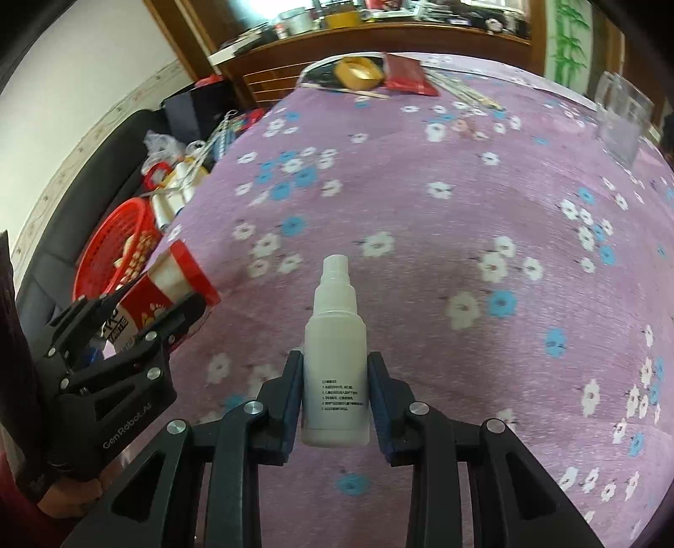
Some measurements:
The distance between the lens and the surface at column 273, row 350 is 0.184 m.
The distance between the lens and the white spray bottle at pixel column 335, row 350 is 0.109 m.
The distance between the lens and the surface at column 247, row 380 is 0.179 m.
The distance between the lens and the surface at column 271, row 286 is 0.208 m.
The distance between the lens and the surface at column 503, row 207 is 0.186 m.
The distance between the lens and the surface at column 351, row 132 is 0.281 m.
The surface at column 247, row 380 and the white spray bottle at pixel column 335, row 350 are 0.105 m apart.
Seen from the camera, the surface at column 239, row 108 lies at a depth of 0.978 m.
